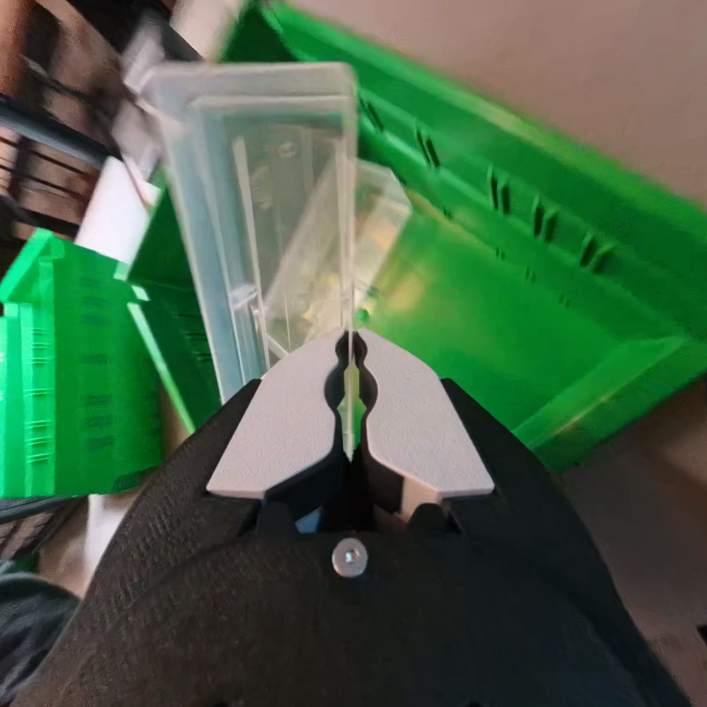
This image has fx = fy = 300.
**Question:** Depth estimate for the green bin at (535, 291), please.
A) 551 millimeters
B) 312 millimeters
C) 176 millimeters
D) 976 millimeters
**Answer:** C

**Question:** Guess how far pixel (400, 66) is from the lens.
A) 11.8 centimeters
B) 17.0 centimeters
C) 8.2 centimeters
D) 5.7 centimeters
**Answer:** A

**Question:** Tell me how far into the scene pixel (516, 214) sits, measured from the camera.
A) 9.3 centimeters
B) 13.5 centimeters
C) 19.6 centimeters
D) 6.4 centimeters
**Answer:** B

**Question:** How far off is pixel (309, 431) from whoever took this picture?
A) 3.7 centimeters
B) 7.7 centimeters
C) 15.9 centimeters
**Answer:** B

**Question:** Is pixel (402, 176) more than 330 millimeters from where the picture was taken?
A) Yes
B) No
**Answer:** B

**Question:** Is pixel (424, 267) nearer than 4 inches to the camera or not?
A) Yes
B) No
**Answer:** B

